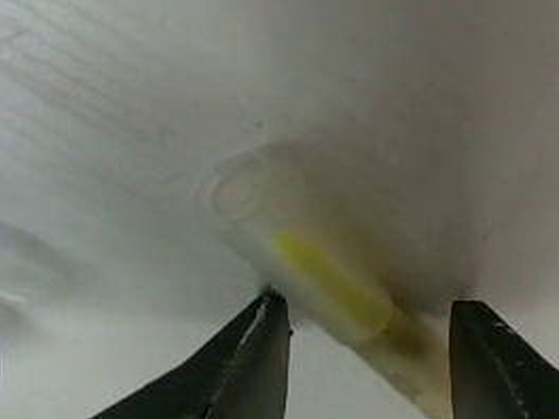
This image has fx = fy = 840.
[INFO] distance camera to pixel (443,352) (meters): 0.16
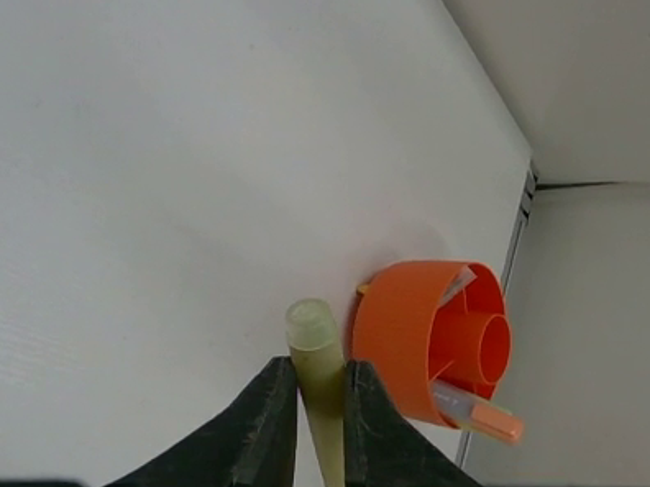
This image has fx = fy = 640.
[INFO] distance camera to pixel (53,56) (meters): 0.36
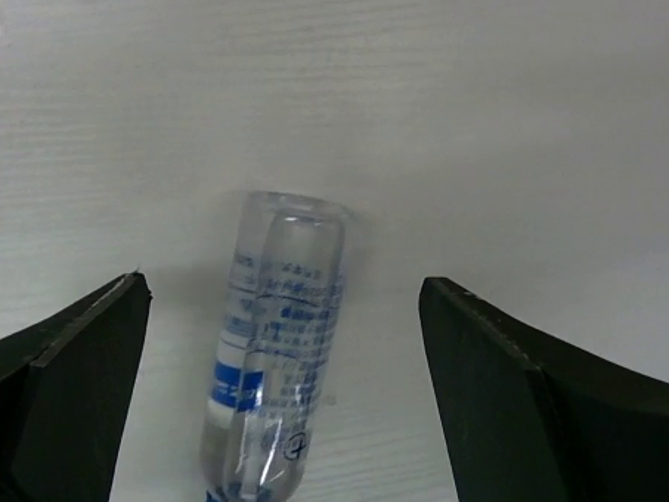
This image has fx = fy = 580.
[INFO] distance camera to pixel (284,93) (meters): 0.16
